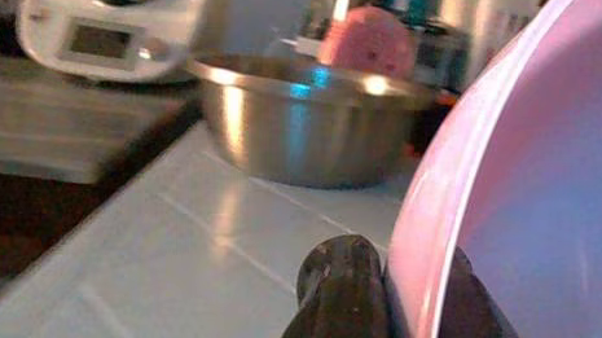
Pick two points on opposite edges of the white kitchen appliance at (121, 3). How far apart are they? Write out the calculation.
True span ≈ 29.4 cm
Edges: (22, 3), (210, 3)
Span in the image = 210 − 22 = 188 px
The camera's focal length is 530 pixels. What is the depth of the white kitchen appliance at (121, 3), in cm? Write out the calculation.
Depth = focal length × true span / span in the image = 530 × 29.4 / 188 = 82.9 cm
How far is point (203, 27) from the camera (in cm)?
85.6
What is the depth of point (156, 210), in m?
0.419
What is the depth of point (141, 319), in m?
0.277
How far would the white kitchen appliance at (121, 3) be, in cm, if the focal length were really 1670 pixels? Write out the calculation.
Depth = focal length × true span / span in the image = 1670 × 29.4 / 188 = 261.2 cm
